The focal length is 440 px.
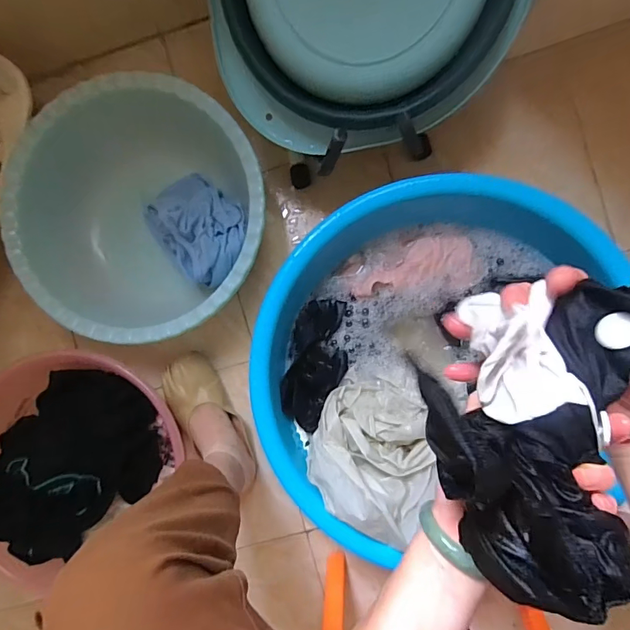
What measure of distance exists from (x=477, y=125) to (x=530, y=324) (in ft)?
1.807

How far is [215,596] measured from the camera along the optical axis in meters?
0.289

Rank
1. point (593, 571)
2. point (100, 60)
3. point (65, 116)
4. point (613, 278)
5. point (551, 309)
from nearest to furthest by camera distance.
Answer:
point (593, 571)
point (551, 309)
point (613, 278)
point (65, 116)
point (100, 60)

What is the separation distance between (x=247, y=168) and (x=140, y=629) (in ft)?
1.786

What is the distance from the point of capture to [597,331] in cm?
26.4

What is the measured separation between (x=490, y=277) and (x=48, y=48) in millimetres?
761

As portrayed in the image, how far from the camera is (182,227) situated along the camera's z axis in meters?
0.674

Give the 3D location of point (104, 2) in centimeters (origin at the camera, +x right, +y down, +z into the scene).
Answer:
(-32.3, -47.3, 69.8)

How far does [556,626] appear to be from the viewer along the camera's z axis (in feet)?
2.219

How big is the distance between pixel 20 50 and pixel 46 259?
0.323 meters

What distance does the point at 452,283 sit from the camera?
0.621 m

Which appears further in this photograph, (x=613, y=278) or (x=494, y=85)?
(x=494, y=85)

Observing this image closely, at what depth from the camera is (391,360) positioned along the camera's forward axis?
0.619m

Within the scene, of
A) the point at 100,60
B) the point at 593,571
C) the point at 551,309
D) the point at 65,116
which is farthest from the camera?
the point at 100,60

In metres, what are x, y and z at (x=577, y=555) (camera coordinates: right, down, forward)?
(0.142, 0.130, 0.230)

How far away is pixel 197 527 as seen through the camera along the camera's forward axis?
0.366 metres

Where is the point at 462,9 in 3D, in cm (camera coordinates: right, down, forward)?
(16.3, -33.7, 51.7)

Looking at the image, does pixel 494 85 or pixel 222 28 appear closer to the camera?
pixel 222 28

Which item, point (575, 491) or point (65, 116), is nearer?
point (575, 491)

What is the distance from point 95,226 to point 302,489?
0.534m

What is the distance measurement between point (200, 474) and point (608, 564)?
0.378 meters

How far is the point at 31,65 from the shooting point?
72.0 centimetres

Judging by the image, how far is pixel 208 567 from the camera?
0.325m
